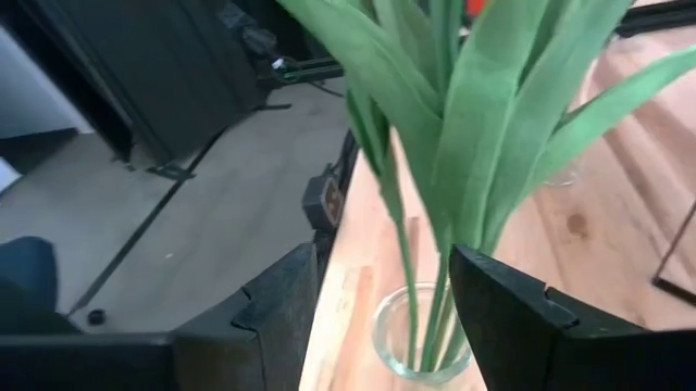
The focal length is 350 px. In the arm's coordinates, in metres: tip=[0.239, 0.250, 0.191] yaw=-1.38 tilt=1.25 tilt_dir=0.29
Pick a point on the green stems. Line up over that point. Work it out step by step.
Green stems: pixel (457, 163)
Going straight down, the gripper lands: below the image
Offset right in the image ≈ 0.029 m
Offset up in the image ≈ 0.034 m
Image right, in the arm's axes = (cos(yaw), sin(yaw)) = (cos(-1.38), sin(-1.38)) = (0.190, -0.982)
Image up, in the arm's axes = (-sin(yaw), cos(yaw)) = (0.982, 0.190)
Move = offset right × image right + offset up × image up = 0.029 × (0.190, -0.982) + 0.034 × (0.982, 0.190) = (0.039, -0.022) m
New position = tip + move = (0.239, 0.250) + (0.039, -0.022) = (0.278, 0.228) m
Distance to move = √(0.039² + (-0.022)²) = 0.045 m
Lined up before moving (within 0.02 m)? 0.045 ≥ 0.02, so no
